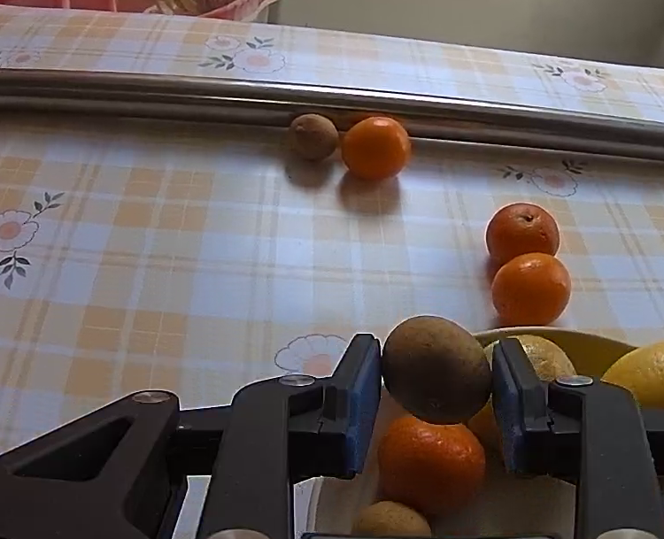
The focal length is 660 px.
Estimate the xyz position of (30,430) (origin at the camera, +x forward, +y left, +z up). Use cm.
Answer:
(24.2, 12.2, -6.6)

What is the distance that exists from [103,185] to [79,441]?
0.938 feet

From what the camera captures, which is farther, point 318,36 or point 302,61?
point 318,36

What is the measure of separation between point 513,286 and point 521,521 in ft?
0.359

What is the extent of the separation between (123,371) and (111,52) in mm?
283

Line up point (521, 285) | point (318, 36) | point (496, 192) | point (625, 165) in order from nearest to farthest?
point (521, 285)
point (496, 192)
point (625, 165)
point (318, 36)

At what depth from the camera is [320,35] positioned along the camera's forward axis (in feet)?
1.692

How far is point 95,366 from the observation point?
26.9cm

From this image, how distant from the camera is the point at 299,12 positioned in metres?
1.420

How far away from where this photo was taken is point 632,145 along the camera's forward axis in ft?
1.353

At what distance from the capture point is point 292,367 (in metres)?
0.282

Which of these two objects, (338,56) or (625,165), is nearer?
(625,165)

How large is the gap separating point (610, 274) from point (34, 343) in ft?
0.964

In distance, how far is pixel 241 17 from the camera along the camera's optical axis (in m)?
1.138

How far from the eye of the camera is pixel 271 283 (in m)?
0.316

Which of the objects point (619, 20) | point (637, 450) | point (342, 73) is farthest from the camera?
point (619, 20)

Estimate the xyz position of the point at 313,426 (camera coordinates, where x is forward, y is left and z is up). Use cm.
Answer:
(10.5, 0.3, -2.5)

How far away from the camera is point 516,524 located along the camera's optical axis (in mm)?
233

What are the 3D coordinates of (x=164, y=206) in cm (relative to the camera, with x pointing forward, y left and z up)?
(34.5, 9.0, 3.2)

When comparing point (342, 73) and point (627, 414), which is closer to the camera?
point (627, 414)

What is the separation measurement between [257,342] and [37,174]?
17.0 centimetres

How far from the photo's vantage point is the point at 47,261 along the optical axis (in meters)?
0.307

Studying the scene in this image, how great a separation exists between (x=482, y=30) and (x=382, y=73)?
1153mm
